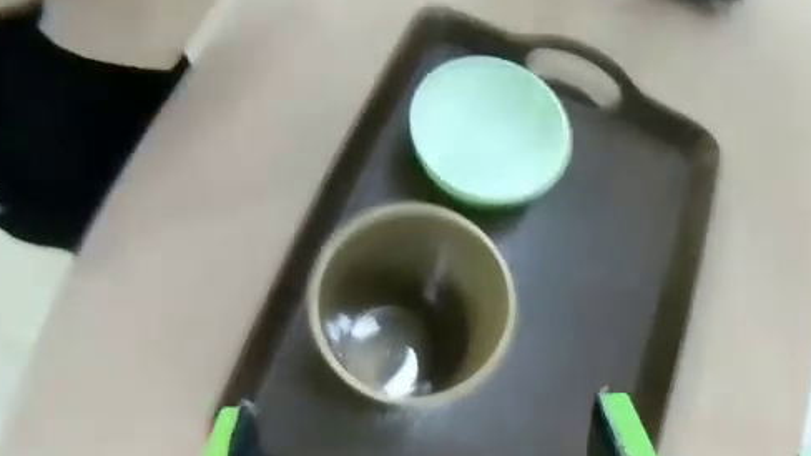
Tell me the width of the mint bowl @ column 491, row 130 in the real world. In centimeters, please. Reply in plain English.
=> From the image, the width of the mint bowl @ column 491, row 130 is estimated at 11.8 cm.
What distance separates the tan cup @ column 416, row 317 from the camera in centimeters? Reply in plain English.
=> The estimated depth of the tan cup @ column 416, row 317 from the camera is 40.9 cm.
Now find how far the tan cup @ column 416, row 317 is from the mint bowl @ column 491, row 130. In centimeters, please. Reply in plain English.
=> Straight-line distance, the mint bowl @ column 491, row 130 to the tan cup @ column 416, row 317: 14.1 cm.
